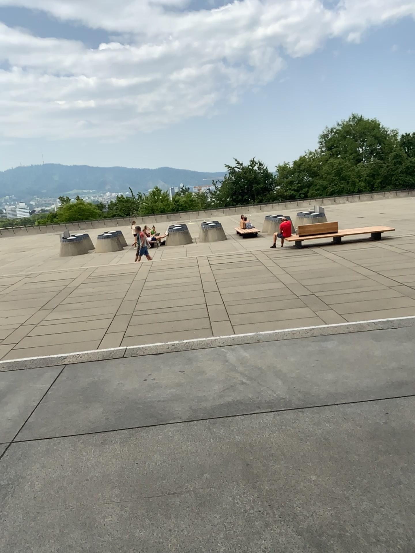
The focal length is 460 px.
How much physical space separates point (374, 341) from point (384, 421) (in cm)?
144

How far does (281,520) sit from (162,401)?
1.43 metres

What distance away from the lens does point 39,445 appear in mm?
2820

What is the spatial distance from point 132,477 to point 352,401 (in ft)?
4.83

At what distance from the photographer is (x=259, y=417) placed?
9.64ft

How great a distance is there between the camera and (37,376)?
3.99m

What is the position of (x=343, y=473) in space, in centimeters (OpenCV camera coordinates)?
(66, 97, 226)

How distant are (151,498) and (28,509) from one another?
0.60m

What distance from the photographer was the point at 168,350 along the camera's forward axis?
4492 mm

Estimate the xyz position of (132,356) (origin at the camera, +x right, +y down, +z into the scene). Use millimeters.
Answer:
(-731, 780, 4406)

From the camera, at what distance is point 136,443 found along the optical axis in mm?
2744

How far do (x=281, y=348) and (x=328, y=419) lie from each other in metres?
1.44

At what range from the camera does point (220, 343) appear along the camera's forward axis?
457 centimetres

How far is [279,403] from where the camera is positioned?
3.05 meters

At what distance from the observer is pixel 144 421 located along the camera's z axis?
2998 millimetres

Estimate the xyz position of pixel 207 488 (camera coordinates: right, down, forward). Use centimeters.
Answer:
(0, 104, 225)

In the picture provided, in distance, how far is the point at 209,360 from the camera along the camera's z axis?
4047 mm
